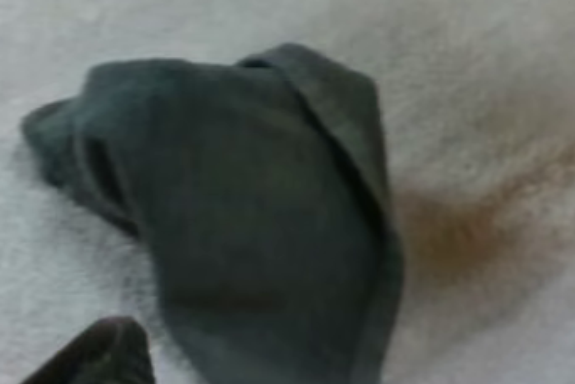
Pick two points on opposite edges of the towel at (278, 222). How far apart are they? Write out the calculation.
True span ≈ 12.2 cm
Opposite edges: (163, 314), (382, 139)
Span in pixels = √((382 - 163)² + (314 - 139)²) = 280 px
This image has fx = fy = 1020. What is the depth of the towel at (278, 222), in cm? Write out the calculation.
Distance from the camera = focal length × true span / span in pixels = 1020 × 12.2 / 280 = 44.4 cm
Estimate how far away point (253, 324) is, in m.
0.448
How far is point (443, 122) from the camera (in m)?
0.578
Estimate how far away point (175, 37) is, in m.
0.594
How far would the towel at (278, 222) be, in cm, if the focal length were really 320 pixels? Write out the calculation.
Distance from the camera = focal length × true span / span in pixels = 320 × 12.2 / 280 = 13.9 cm
